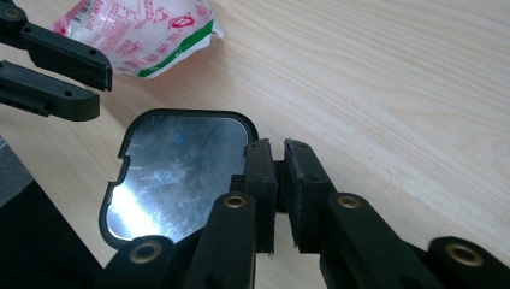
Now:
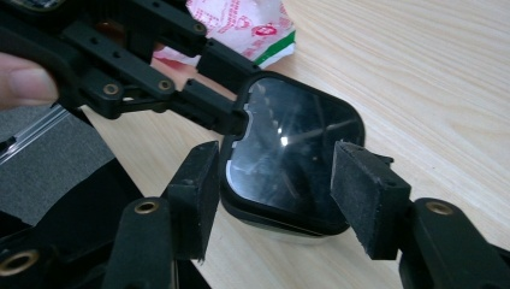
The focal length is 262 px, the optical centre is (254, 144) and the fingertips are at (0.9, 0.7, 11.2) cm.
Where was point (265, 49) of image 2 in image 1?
[179, 44]
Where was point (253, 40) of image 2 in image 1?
[168, 34]
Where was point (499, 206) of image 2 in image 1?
[436, 193]
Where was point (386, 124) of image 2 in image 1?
[322, 114]
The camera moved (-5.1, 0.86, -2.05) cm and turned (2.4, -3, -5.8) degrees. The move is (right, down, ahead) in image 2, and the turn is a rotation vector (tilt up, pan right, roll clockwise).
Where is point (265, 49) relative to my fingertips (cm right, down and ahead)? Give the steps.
In image 1: (179, 44)
Lens distortion: small
With the camera's turn undone = (179, 44) rotated by (-2.4, 3, 5.8) degrees = (204, 51)
Parallax in x = 204 - 265 = -61 px
Pixels from centre = 204 - 254 = -50 px
Depth = (focal length * move right - pixels from centre * move ahead) / parallax = (262 * (-5.1) - (-50) * (-2.05)) / (-61) = (-1336.2 - 102.5) / (-61) = -1438.7 / (-61) = 23.6 cm
Right of the camera = (x - centre x) * depth / focal length = (265 - 254) * 23.6 / 262 = 1.0 cm
Down from the camera = (y - centre y) * depth / focal length = (49 - 144) * 23.6 / 262 = -8.6 cm
Offset = (right, down, depth) - fingertips = (1.0, -8.6, 23.6) - (0.9, 0.7, 11.2) = (0.1, -9.3, 12.4) cm
Between the fingers? no
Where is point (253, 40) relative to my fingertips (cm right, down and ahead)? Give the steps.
In image 1: (168, 34)
Lens distortion: small
With the camera's turn undone = (168, 34) rotated by (-2.4, 3, 5.8) degrees = (195, 41)
Parallax in x = 195 - 253 = -58 px
Pixels from centre = 195 - 254 = -59 px
Depth = (focal length * move right - pixels from centre * move ahead) / parallax = (262 * (-5.1) - (-59) * (-2.05)) / (-58) = (-1336.2 - 120.95) / (-58) = -1457.15 / (-58) = 25.1 cm
Right of the camera = (x - centre x) * depth / focal length = (253 - 254) * 25.1 / 262 = -0.1 cm
Down from the camera = (y - centre y) * depth / focal length = (40 - 144) * 25.1 / 262 = -10.0 cm
Offset = (right, down, depth) - fingertips = (-0.1, -10.0, 25.1) - (0.9, 0.7, 11.2) = (-1.0, -10.7, 13.9) cm
Between the fingers? no
